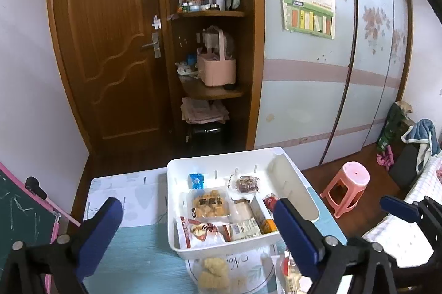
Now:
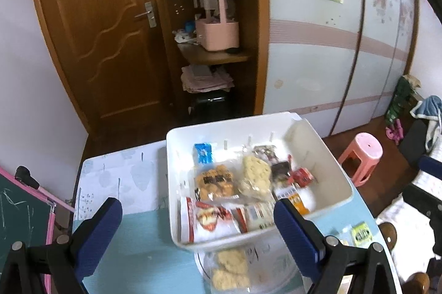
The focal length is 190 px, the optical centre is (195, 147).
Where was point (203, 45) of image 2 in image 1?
[203, 80]
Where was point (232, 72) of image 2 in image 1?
[228, 105]
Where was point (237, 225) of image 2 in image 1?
[222, 237]
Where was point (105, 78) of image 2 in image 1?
[110, 101]
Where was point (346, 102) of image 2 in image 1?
[336, 132]
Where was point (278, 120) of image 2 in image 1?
[262, 154]
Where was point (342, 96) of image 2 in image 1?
[332, 126]
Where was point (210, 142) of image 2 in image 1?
[203, 173]
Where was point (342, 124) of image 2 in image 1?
[332, 153]
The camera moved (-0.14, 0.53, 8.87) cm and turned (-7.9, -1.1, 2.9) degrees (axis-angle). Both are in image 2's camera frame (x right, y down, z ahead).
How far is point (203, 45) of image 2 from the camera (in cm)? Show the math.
In image 1: (203, 80)
Lens distortion: too large to triangulate
Estimated depth ≈ 87.9 cm
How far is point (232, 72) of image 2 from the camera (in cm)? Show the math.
In image 1: (228, 105)
Lens distortion: too large to triangulate
Estimated depth ≈ 106.2 cm
